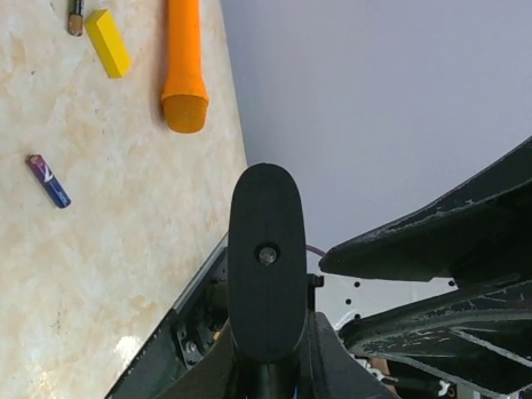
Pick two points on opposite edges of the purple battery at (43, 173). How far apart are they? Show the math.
Real size: about 4.4 cm
Opposite edges: (30, 155), (67, 206)
Apparent size = sqrt((67 - 30)^2 + (206 - 155)^2) = 63 px
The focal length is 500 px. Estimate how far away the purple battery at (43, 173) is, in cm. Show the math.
Depth = focal length * real size / apparent size = 500 * 4.4 / 63 = 34.9 cm
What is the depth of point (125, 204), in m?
0.459
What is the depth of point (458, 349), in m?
0.194
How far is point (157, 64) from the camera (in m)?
0.516
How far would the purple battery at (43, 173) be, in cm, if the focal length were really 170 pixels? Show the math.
Depth = focal length * real size / apparent size = 170 * 4.4 / 63 = 11.9 cm
